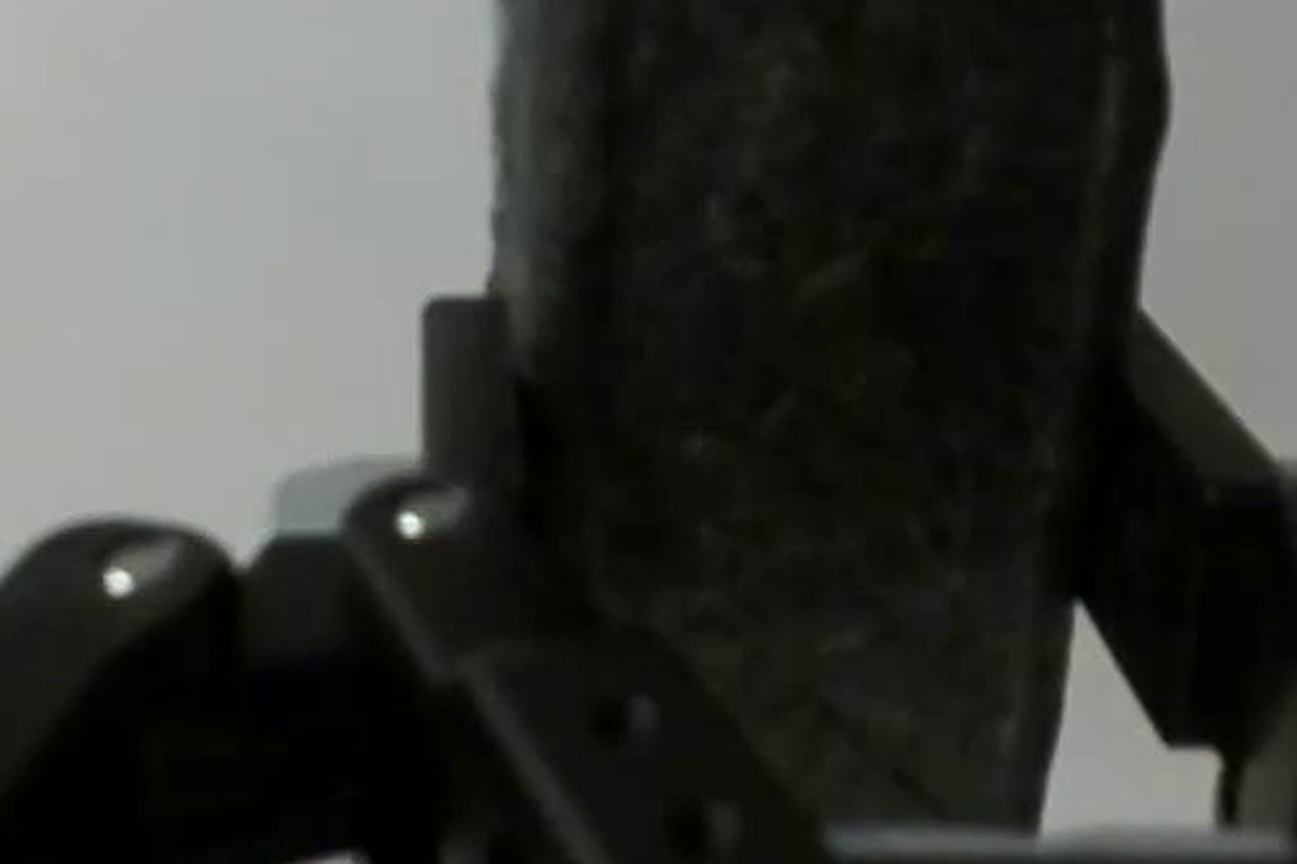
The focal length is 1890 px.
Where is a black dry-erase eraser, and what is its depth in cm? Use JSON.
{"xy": [828, 174], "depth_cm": 14.1}
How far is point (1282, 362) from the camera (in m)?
0.33
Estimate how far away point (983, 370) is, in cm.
14.5
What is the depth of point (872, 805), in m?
0.15
